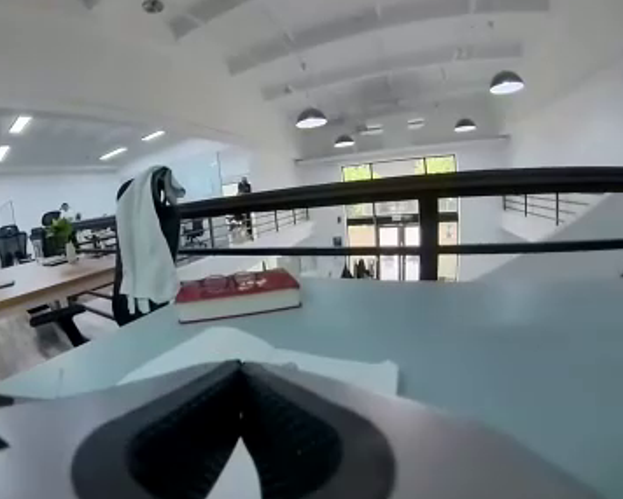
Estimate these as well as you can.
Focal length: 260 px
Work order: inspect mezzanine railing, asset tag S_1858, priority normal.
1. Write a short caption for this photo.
A workspace beside a black railing overlooks a bright, open hall with hanging lamps.
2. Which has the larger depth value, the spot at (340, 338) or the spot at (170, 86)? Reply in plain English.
Of the two, the spot at (340, 338) and the spot at (170, 86), the farther is the spot at (170, 86).
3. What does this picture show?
It shows a pale tabletop with a thick red book and a pair of glasses on it, next to a chair draped with a white cloth, in an upper-level office with a black railing.
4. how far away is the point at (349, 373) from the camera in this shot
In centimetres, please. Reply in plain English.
The distance from the camera to the point at (349, 373) comes out to 34.6 cm.
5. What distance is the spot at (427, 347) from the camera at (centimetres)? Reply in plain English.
The camera sees the spot at (427, 347) at a depth of 40.5 cm.
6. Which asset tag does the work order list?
The work order lists asset tag S_1858.
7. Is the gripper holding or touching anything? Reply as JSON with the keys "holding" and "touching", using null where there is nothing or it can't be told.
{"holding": null, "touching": null}
